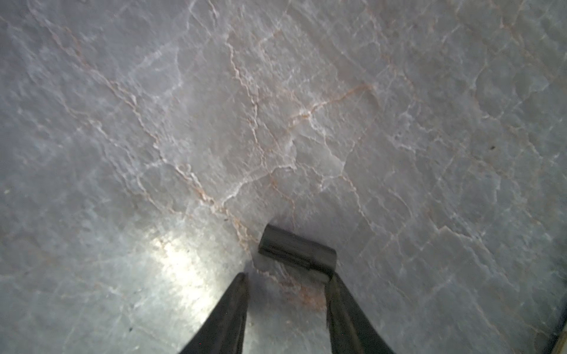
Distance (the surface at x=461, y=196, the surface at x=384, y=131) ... 5.1 cm
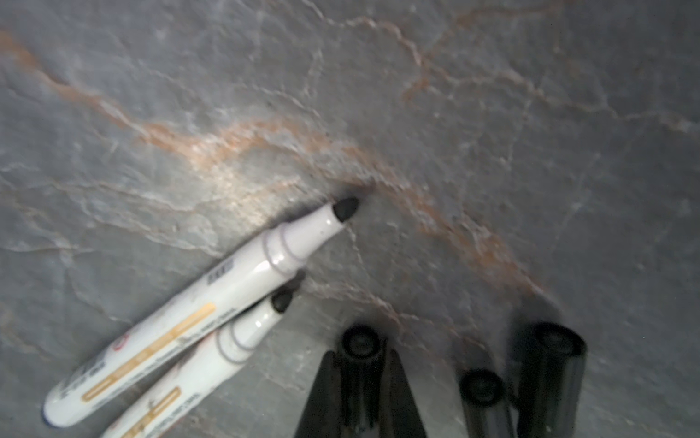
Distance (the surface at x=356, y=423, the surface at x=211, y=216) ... 7.0 cm
